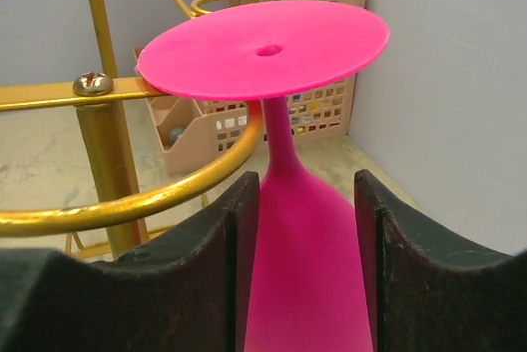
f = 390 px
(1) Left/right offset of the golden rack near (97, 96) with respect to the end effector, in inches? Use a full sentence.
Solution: The sideways correction needed to align the end effector with the golden rack is 2.1 inches to the left.
